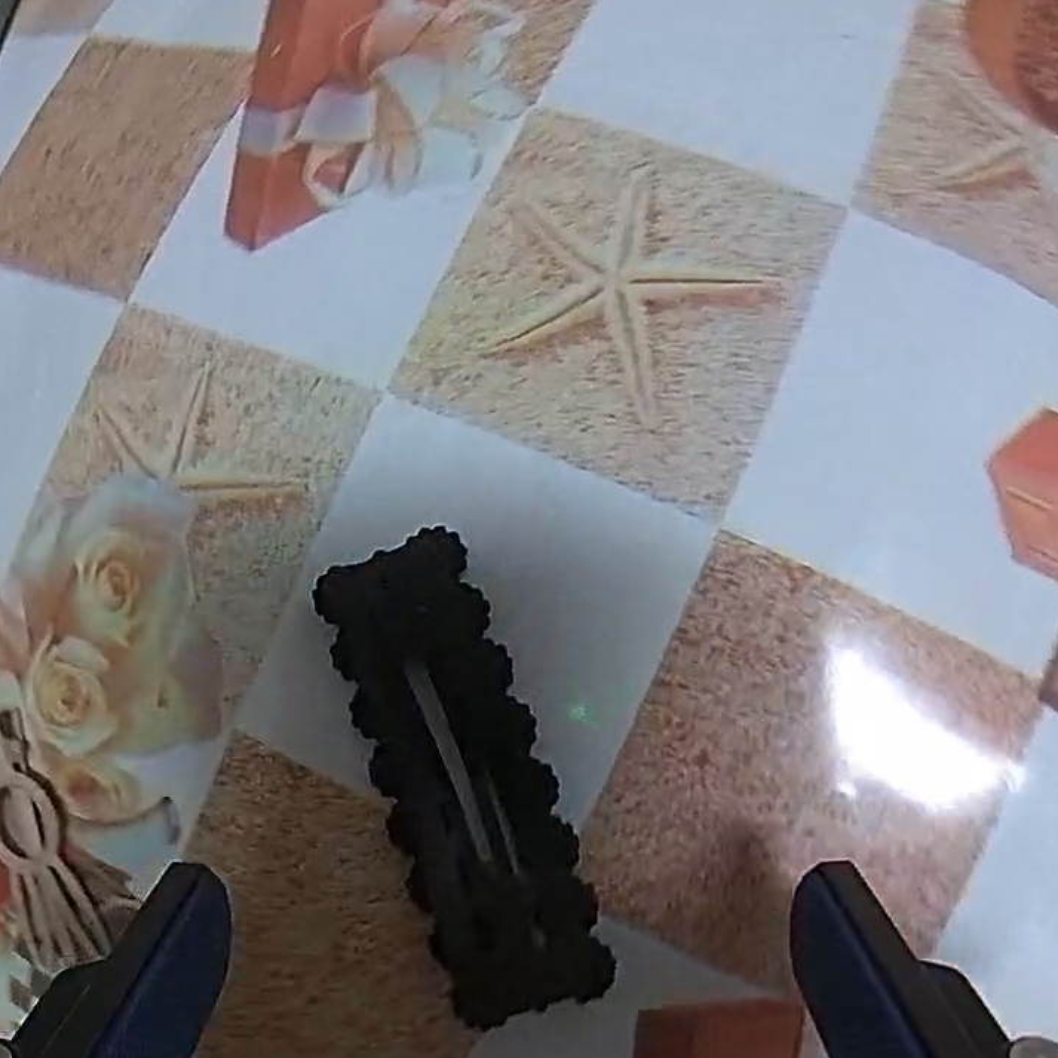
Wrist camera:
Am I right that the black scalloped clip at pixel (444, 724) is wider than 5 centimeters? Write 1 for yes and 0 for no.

0

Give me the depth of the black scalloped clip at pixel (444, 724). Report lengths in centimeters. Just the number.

15.1

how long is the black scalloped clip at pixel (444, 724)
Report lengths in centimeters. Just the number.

8.0

